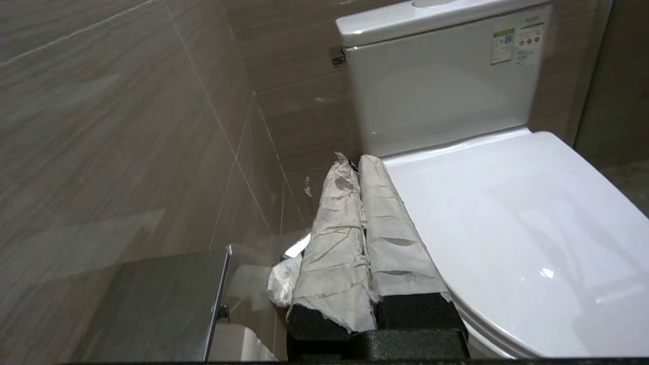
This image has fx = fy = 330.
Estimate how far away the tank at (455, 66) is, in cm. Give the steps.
Actual size ≈ 40.4 cm
Edges: (352, 89), (543, 47)
Size in the image = √((543 − 352)² + (89 − 47)²) = 196 px
Depth = focal length × actual size / size in the image = 330 × 40.4 / 196 = 68.0 cm
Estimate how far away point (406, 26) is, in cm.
63.0
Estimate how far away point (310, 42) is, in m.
0.88
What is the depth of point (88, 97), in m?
0.31
